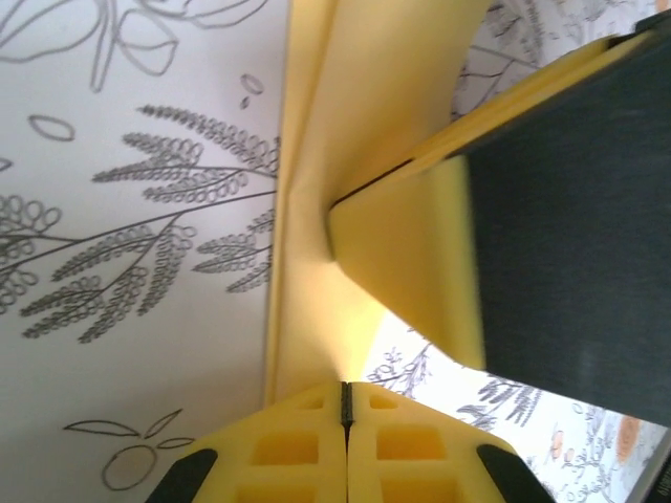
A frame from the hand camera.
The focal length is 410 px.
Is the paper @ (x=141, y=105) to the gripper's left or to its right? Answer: left
